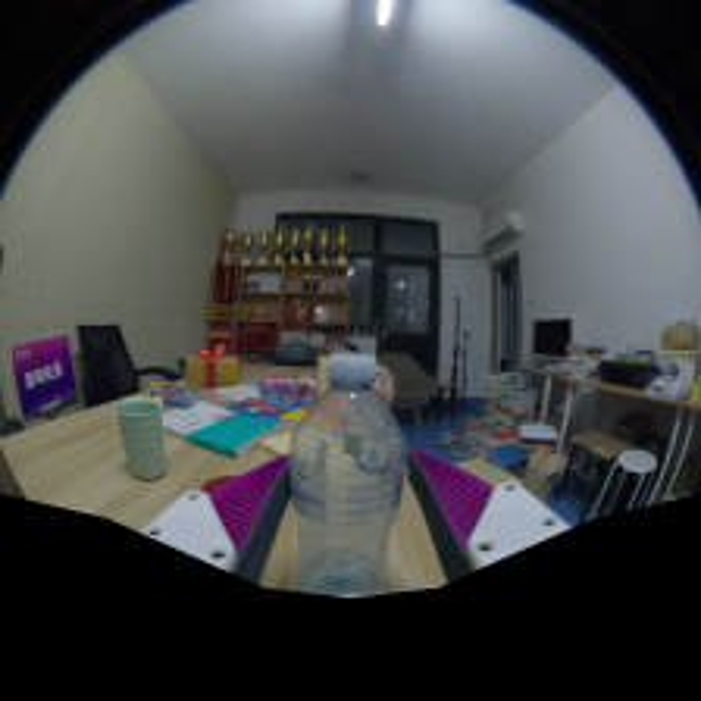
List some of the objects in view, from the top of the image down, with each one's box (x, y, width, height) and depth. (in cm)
- white air conditioner: [482, 210, 44, 43]; 270.4 cm
- wooden bookshelf: [207, 263, 143, 91]; 330.6 cm
- black computer monitor: [532, 319, 41, 38]; 209.4 cm
- gift box: [185, 347, 56, 41]; 86.6 cm
- green ceramic cup: [116, 401, 50, 78]; 27.3 cm
- teal book: [188, 416, 91, 41]; 48.1 cm

